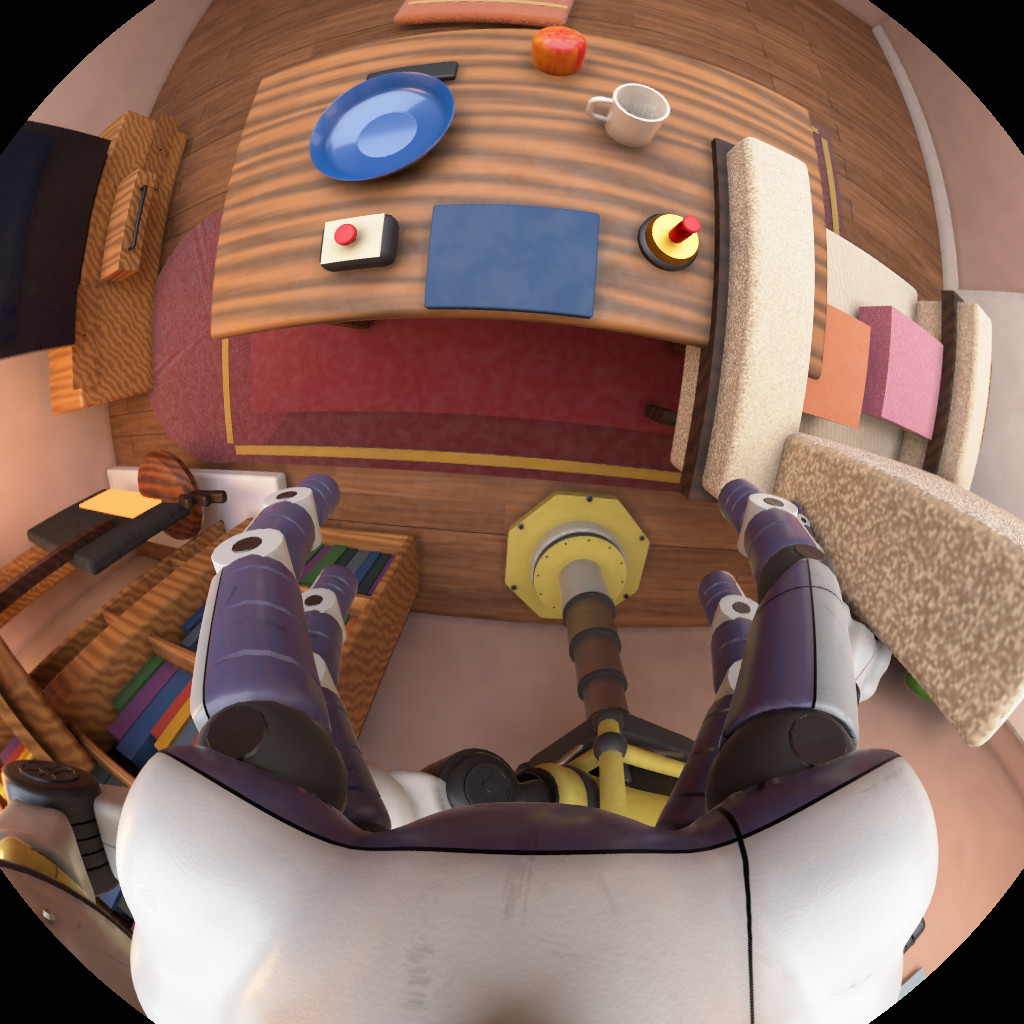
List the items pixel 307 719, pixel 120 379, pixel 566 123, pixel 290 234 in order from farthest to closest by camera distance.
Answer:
pixel 120 379
pixel 290 234
pixel 566 123
pixel 307 719

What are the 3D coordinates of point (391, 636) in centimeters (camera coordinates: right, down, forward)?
(-41.2, 42.6, 119.4)

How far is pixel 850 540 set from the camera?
1.109 ft

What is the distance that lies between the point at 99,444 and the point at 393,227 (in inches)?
95.87

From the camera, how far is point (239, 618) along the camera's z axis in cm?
6.9

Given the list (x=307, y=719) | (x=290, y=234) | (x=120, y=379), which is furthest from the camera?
(x=120, y=379)

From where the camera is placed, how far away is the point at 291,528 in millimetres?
128

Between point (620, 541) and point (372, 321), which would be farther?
point (620, 541)

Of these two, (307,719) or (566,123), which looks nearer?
(307,719)

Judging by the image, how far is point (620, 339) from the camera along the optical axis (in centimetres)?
114.8

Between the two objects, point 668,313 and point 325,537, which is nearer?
point 668,313

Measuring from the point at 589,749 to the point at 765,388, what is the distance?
0.665m

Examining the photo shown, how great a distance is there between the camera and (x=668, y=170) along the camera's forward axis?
414mm

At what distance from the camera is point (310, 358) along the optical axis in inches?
46.94

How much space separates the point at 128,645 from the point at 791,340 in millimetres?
1636

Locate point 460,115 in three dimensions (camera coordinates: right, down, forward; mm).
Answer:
(-89, -687, 385)

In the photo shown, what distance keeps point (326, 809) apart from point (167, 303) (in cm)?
219.0

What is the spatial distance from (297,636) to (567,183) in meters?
0.685

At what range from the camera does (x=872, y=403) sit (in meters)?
0.584

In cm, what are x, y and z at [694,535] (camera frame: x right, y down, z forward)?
(76.6, 9.9, 145.0)

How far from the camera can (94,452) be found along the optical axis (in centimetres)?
121.2

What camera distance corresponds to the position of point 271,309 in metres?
0.525

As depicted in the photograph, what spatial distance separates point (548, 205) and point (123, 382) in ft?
6.450
